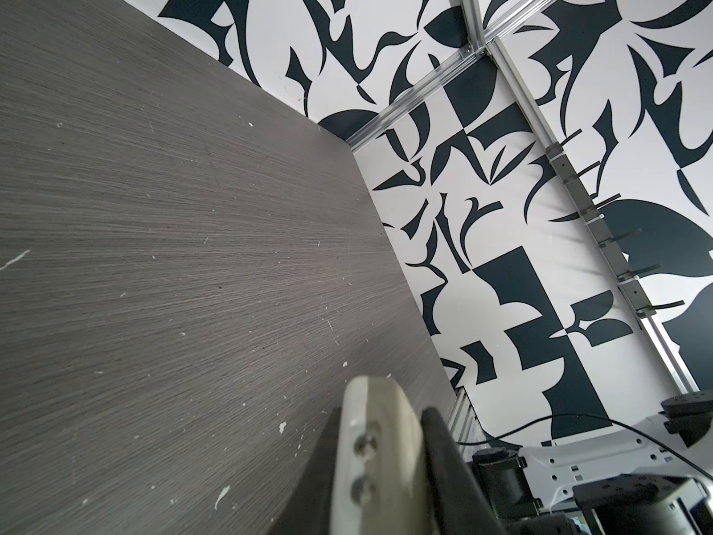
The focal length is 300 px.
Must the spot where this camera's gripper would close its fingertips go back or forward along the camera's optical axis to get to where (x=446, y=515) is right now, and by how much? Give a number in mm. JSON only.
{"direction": "back", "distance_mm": 34}

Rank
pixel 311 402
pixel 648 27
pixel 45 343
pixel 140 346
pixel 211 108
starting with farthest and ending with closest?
pixel 648 27 > pixel 211 108 > pixel 311 402 > pixel 140 346 > pixel 45 343

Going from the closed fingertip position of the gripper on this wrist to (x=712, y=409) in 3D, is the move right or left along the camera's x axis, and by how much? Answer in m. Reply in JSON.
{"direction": "right", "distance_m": 0.397}

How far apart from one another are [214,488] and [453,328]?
0.661 meters

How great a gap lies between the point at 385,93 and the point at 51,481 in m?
0.844

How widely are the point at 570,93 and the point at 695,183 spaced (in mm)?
308

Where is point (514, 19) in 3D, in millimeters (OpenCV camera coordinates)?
(380, -559, 667)

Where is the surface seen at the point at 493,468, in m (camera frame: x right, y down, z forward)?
(0.194, 0.263, 0.414)

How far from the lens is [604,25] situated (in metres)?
0.603

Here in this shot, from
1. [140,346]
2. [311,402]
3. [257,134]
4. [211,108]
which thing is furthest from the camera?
[257,134]

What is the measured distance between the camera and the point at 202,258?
32.8 cm

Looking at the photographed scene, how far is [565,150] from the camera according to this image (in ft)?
2.125

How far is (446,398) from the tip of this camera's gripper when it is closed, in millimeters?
667

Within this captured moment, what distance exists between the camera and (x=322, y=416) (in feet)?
1.221

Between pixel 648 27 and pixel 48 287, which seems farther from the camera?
pixel 648 27

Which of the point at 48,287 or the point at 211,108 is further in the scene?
the point at 211,108

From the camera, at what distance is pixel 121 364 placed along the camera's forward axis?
240 mm

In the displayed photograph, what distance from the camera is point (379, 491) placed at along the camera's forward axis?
0.205 feet

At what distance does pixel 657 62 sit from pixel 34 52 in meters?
0.984

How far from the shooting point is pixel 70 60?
0.300 metres

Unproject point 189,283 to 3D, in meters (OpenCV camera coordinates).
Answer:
(-0.160, 0.014, 0.306)

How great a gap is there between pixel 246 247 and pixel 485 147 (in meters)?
0.644

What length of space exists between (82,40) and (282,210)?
0.259 m

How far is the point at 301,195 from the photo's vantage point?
540mm

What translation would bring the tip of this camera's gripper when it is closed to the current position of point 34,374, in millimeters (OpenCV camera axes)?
(-203, 13, 109)

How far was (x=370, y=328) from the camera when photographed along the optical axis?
21.40 inches

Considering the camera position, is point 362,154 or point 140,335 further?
point 362,154
